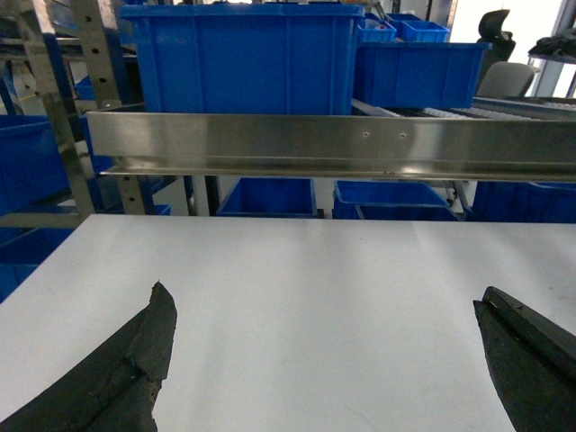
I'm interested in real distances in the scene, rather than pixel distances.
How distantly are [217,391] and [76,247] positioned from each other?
35.7cm

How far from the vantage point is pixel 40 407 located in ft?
0.206

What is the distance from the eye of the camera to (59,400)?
0.210 ft

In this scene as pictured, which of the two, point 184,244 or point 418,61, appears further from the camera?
point 418,61

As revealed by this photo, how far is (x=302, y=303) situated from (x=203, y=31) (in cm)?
40.4

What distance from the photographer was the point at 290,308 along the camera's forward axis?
45.4cm

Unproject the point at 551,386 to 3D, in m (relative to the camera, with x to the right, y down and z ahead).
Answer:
(0.053, 0.034, 0.077)

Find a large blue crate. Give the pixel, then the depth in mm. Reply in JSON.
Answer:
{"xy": [238, 59], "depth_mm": 534}

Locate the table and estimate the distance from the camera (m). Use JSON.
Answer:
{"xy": [315, 260], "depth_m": 0.538}

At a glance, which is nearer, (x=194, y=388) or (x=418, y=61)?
(x=194, y=388)

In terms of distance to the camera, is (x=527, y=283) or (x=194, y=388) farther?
(x=527, y=283)

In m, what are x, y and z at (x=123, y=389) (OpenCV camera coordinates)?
(-0.035, 0.033, 0.074)

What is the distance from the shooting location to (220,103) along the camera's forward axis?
0.562m

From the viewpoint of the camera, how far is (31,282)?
489 millimetres

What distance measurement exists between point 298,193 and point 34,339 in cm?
122.6

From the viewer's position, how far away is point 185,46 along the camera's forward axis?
52.8 centimetres

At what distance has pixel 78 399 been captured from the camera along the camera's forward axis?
6.4cm

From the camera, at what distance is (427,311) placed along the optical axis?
453 mm

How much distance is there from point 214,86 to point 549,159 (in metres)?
0.546
